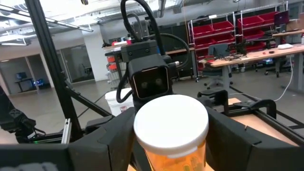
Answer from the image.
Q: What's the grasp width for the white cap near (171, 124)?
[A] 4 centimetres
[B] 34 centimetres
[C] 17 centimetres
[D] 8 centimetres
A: A
